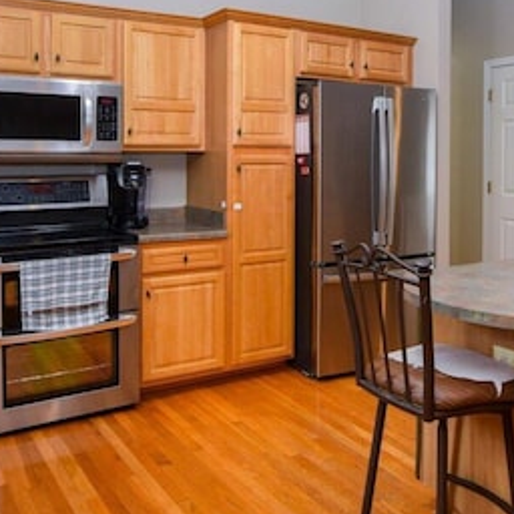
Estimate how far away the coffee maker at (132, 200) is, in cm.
375.6
